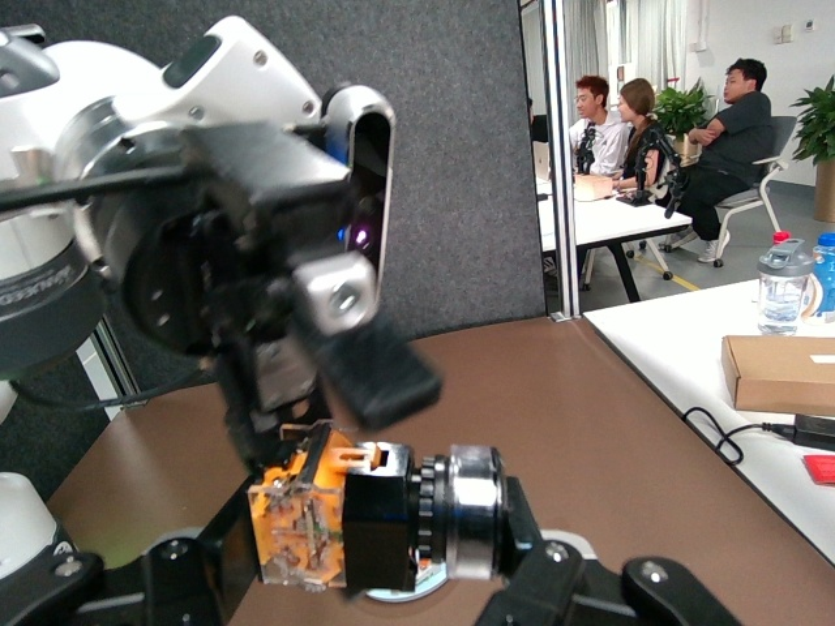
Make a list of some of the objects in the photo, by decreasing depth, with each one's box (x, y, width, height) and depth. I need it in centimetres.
1. clear plastic water bottle: [758, 239, 56, 96]; 100.8 cm
2. brown cardboard box: [723, 335, 112, 81]; 85.5 cm

